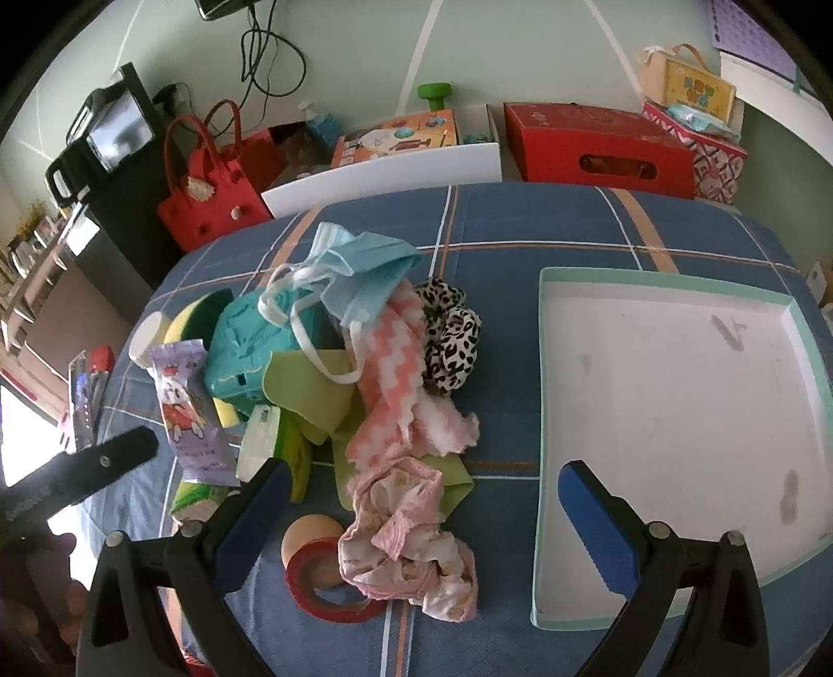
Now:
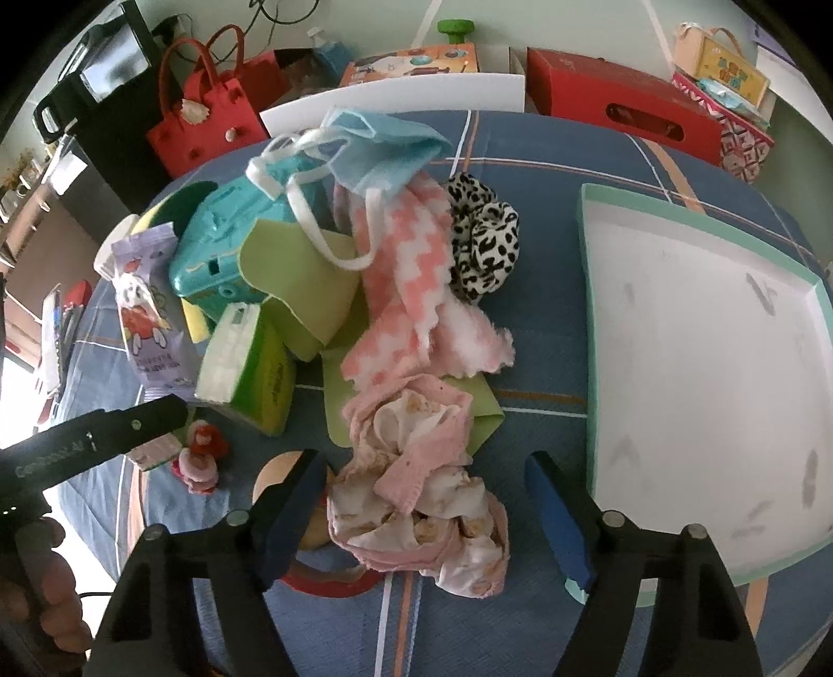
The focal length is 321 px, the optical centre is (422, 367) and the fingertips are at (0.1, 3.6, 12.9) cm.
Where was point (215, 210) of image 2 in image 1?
[235, 326]
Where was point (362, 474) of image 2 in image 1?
[362, 531]
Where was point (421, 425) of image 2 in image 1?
[405, 495]
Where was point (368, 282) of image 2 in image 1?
[361, 386]
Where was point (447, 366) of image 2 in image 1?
[426, 448]
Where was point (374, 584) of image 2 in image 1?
[377, 613]
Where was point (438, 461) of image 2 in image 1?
[415, 521]
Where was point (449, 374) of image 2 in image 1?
[428, 454]
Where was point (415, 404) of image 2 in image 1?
[401, 479]
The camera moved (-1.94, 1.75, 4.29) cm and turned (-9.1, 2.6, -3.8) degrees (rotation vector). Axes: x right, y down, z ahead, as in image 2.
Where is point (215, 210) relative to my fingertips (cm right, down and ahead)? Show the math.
Same point in image 1: (235, 326)
Lens distortion: too large to triangulate
Estimated depth ≈ 11.9 cm
Right of the camera ≈ -10.1 cm
Down from the camera ≈ -7.7 cm
From the fingertips = (right, down, depth) − fingertips = (-10.1, -7.7, 11.9) − (0.1, 3.6, 12.9) = (-10.2, -11.3, -1.0) cm
If I closed now, would that point be between the fingertips? no
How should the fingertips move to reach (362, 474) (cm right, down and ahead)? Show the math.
Same point in image 1: (362, 531)
Lens distortion: too large to triangulate
Estimated depth ≈ 11.2 cm
Right of the camera ≈ -2.2 cm
Down from the camera ≈ 3.9 cm
From the fingertips = (right, down, depth) − fingertips = (-2.2, 3.9, 11.2) − (0.1, 3.6, 12.9) = (-2.3, 0.3, -1.7) cm
If I closed now, would that point be between the fingertips? maybe
